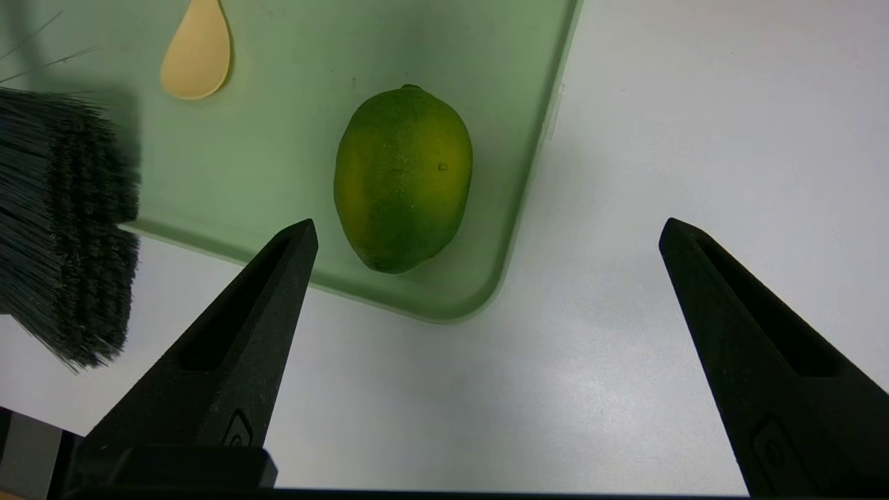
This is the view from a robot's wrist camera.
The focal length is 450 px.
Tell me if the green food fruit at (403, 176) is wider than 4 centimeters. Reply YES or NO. YES.
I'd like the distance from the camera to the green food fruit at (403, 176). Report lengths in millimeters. 182 millimeters.
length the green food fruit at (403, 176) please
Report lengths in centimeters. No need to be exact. 8 centimeters.
